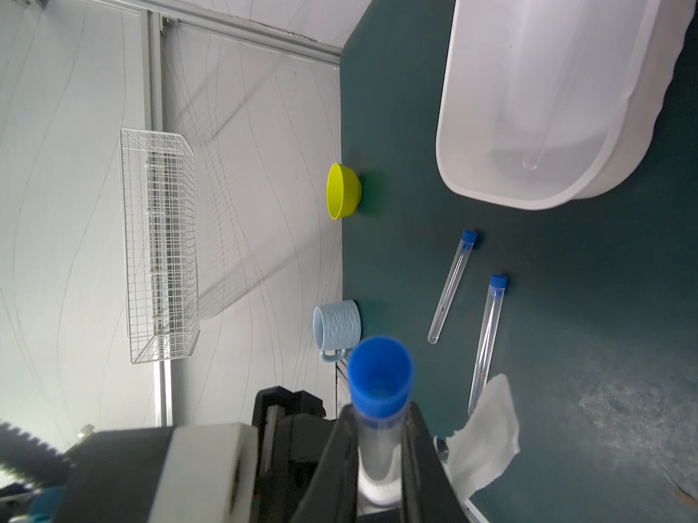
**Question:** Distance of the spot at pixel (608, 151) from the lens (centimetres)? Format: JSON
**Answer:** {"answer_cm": 14.9}

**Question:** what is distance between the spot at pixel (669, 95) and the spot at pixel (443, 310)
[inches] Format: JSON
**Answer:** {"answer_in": 10.8}

